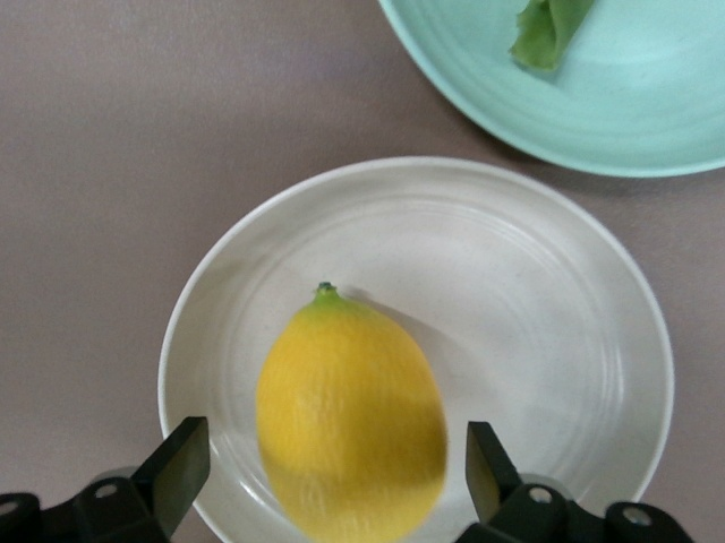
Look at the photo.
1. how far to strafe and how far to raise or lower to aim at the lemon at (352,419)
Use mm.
right by 6 millimetres, up by 20 millimetres
